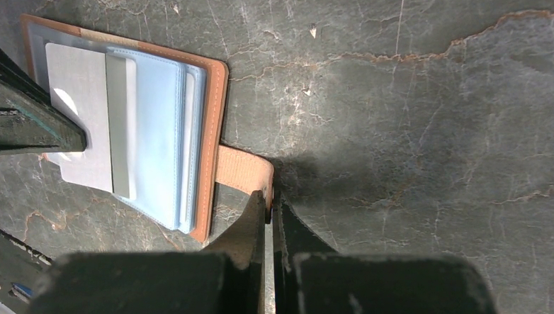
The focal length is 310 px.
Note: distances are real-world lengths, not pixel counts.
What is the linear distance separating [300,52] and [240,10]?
34 mm

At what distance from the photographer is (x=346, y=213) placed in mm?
140

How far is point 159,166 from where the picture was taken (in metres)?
0.167

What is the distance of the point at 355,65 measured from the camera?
121 millimetres

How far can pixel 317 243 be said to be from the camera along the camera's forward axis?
84mm

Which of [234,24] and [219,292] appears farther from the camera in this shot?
[234,24]

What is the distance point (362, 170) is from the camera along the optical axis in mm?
131

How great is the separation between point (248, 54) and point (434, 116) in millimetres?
82

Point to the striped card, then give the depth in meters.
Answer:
(88, 125), 0.180 meters

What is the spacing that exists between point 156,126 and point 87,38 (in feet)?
0.236

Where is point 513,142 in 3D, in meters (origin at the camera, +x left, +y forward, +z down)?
(-0.081, 0.105, -0.005)

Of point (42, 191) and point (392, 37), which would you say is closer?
point (392, 37)

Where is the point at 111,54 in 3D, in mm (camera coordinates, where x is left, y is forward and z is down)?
(88, 162, -54)

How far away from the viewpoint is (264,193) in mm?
144

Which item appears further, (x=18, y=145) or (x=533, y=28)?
(x=18, y=145)

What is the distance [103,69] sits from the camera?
0.165m

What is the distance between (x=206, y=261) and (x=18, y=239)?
1.275 ft

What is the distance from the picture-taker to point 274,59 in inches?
5.30
